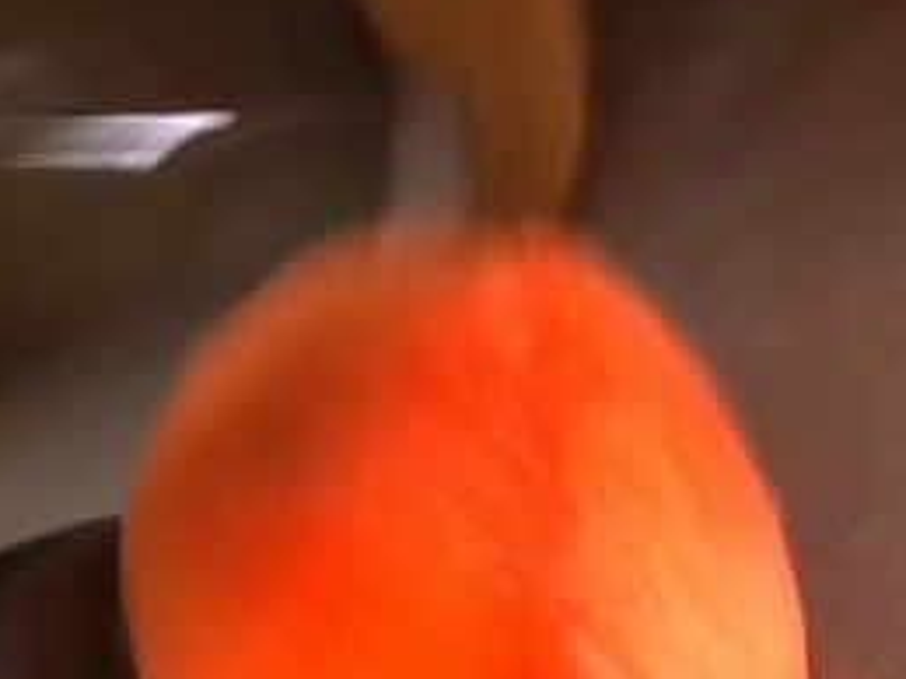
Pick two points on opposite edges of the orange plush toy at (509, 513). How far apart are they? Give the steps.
Physical size ≈ 4.2 cm
Endpoints: (128, 577), (756, 472)
Size in the image = √((756 - 128)² + (577 - 472)²) = 637 px
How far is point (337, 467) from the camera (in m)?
0.084
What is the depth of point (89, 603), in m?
0.095
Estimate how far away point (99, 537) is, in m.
0.101
